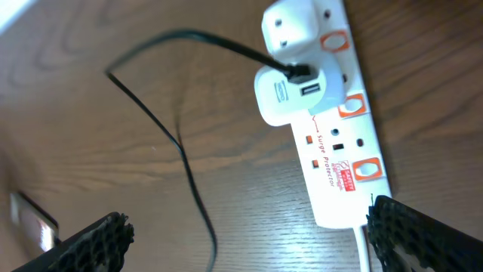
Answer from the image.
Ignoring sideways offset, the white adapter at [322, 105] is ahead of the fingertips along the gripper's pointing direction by 10 cm.
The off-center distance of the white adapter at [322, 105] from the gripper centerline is 6 cm to the right.
